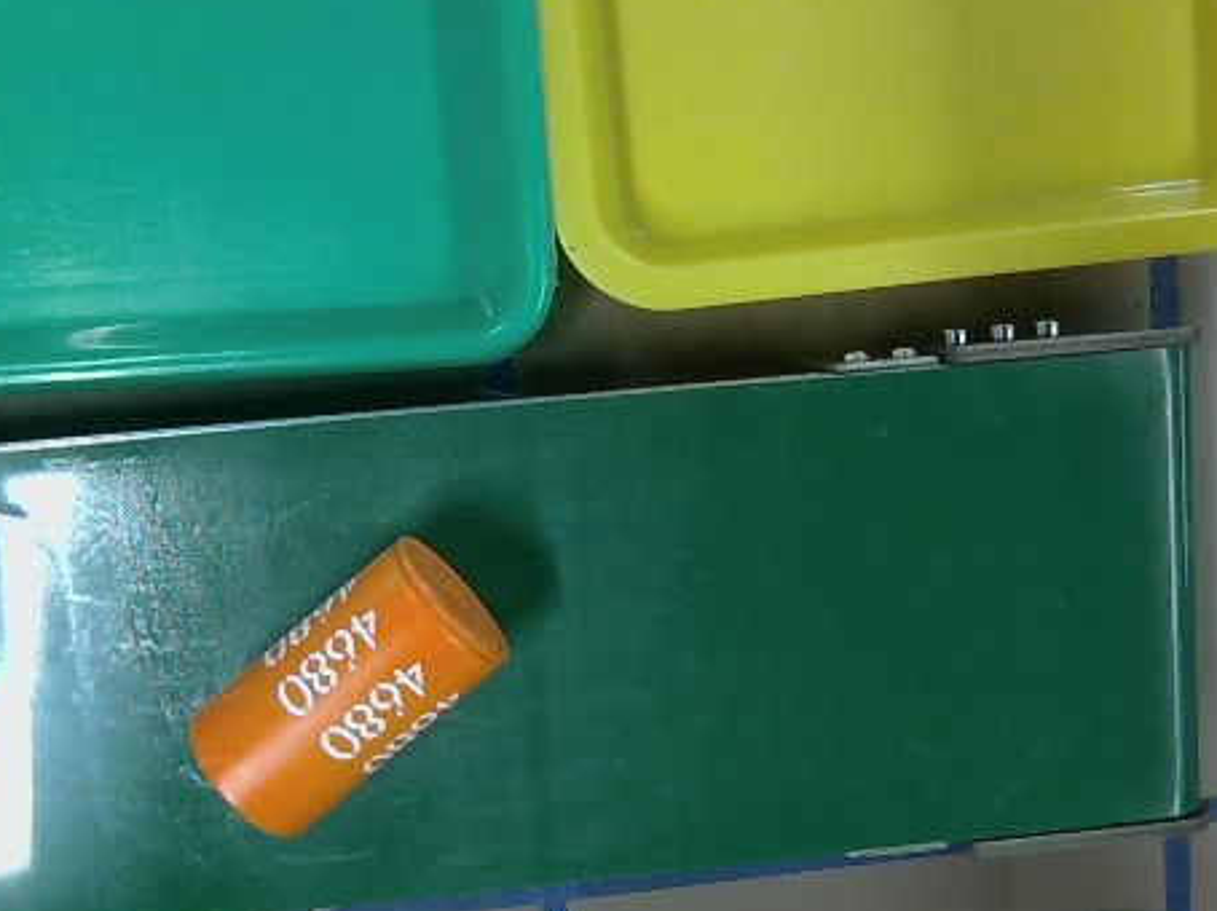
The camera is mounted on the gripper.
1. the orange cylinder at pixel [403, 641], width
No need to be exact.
0.05 m
